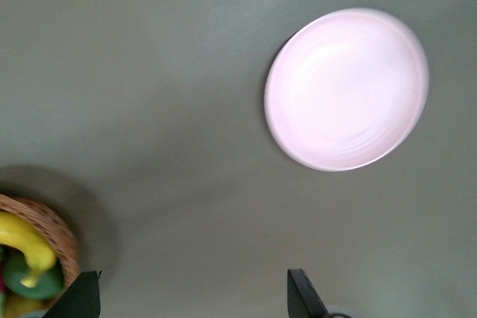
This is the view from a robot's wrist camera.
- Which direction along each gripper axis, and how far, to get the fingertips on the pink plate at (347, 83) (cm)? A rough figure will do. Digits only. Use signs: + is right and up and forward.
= [18, 13, 26]
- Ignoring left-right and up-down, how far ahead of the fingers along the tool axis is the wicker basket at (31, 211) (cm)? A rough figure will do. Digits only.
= 24
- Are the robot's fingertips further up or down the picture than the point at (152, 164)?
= down
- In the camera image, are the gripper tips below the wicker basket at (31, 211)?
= yes
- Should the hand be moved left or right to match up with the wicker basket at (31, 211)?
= left
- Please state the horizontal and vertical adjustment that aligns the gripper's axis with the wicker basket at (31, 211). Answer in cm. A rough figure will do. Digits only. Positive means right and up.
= [-22, -3]
